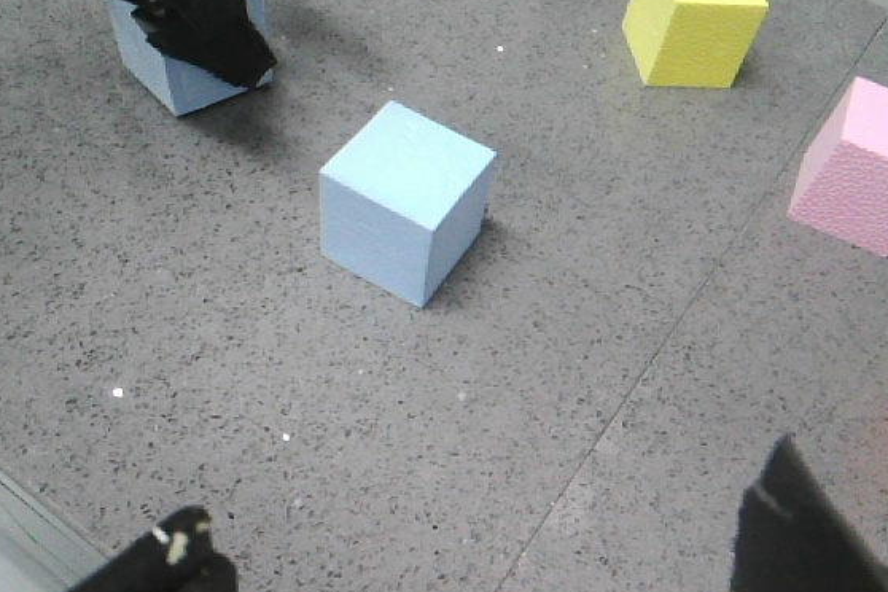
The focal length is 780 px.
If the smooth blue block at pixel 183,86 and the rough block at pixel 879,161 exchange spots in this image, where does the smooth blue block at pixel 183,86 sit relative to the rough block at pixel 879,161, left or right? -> right
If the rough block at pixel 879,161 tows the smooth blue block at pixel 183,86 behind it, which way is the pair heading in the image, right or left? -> right
